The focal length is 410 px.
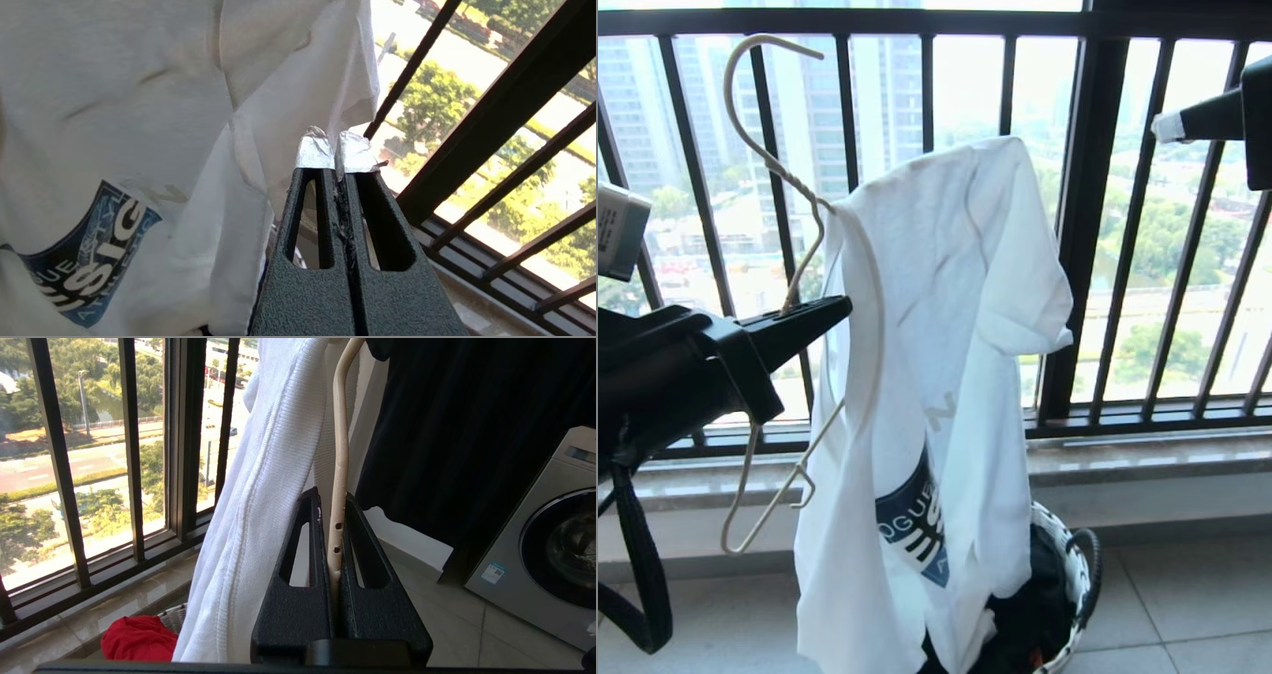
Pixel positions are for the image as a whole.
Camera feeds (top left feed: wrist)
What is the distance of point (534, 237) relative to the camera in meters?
0.803

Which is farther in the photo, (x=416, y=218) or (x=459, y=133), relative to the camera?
(x=416, y=218)

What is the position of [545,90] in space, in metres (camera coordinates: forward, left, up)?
(0.605, -0.368, 0.115)

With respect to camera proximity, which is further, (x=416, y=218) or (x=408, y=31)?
(x=416, y=218)

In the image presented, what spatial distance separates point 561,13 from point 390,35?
0.262 meters

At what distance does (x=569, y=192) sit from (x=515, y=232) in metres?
0.152

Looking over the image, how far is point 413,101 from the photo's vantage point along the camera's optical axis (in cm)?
76.6

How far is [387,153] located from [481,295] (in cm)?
34.5

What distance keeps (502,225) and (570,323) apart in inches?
9.24

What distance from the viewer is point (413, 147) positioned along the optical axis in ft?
2.808

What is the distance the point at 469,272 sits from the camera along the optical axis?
0.839 meters

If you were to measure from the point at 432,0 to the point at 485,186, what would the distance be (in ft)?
1.217

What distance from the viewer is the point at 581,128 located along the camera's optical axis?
0.605 meters

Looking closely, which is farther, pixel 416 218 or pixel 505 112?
pixel 416 218

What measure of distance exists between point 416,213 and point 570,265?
11.76 inches

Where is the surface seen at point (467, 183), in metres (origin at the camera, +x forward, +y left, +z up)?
(0.814, -0.335, -0.032)

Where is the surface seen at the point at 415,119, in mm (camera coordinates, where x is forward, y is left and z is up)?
(803, -228, 94)

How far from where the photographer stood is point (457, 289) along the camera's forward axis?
852 mm

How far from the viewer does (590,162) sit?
2.099 feet

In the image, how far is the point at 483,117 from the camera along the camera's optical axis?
67.9 cm

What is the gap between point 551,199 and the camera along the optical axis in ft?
2.384
